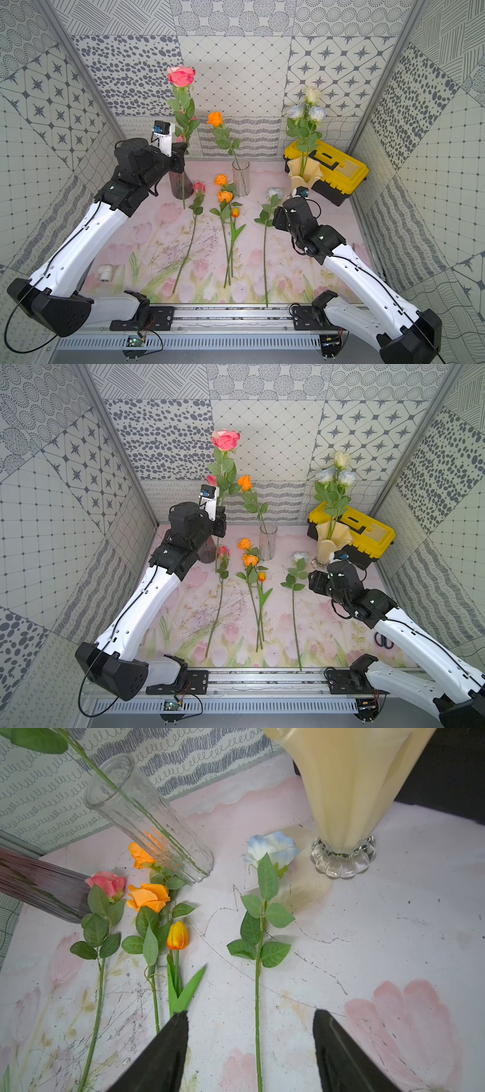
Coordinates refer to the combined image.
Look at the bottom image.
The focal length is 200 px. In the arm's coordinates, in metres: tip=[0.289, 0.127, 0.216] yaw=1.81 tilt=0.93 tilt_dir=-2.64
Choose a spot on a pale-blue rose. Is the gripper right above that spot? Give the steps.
Pale-blue rose: at (272, 848)
Spot straight below the gripper: (300, 1011)
Offset right in the image ≈ -0.013 m
Offset up in the image ≈ 0.198 m
Image right, in the arm's axes = (cos(yaw), sin(yaw)) = (cos(1.81), sin(1.81)) = (-0.237, 0.972)
Image up, in the arm's axes = (-sin(yaw), cos(yaw)) = (-0.972, -0.237)
Move = offset right * image right + offset up * image up = -0.013 * (-0.237, 0.972) + 0.198 * (-0.972, -0.237) = (-0.189, -0.060) m
New position = tip + move = (0.289, 0.127) + (-0.189, -0.060) = (0.100, 0.067) m
Length of the move = sqrt((-0.189)^2 + (-0.060)^2) = 0.198 m
Lined up (within 0.02 m)? 0.198 >= 0.02, so no
